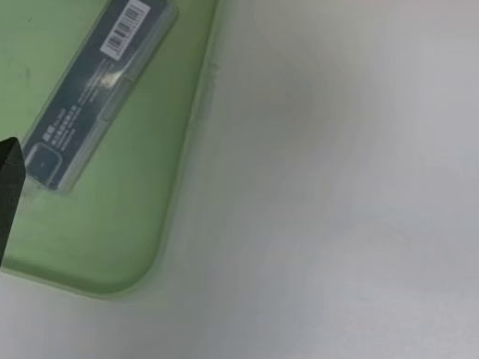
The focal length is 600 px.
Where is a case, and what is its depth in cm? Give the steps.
Position in the image: (99, 86)
Endpoints: (68, 70), (123, 103)
Size in pixels = √((123 - 68)² + (103 - 70)²) = 64 px
Physical size ≈ 3.6 cm
Distance = focal length · physical size / size in pixels = 600 · 3.6 / 64 = 33.8 cm
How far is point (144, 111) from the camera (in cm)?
34.1
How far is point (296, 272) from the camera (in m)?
0.320
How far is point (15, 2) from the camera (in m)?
0.361
